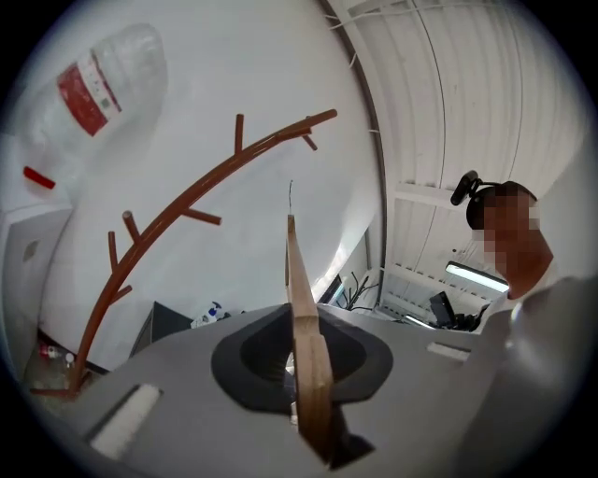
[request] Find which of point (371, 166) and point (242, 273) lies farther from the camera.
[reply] Point (371, 166) is further away.
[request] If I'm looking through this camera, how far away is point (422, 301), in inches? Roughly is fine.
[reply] That's 103 inches.
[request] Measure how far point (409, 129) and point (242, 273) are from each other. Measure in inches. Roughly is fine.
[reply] Just about 72 inches.
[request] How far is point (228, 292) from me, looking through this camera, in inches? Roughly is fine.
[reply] Point (228, 292) sits about 25 inches away.
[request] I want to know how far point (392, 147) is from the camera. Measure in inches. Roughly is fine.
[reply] Point (392, 147) sits about 46 inches away.
